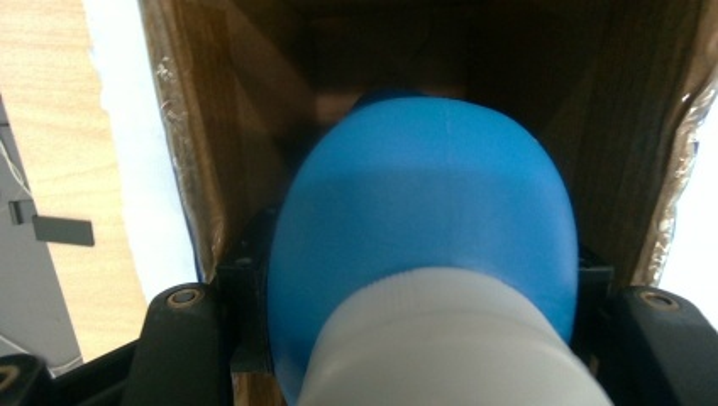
- the blue bottle at column 424, row 220 vs the point at column 569, row 168 farther: the point at column 569, row 168
- range the blue bottle at column 424, row 220 to the point at column 430, row 190: 0.5 cm
- farther target (the point at column 139, row 63, the point at column 669, row 224): the point at column 139, row 63
- measured depth of the point at column 165, row 307: 6.7 cm
- est. distance the point at column 669, row 224 to the point at column 139, row 63: 26.8 cm
- the point at column 430, row 190 distance from lens: 6.3 cm
- more distant: the point at column 107, row 213 or the point at column 698, row 131: the point at column 107, row 213
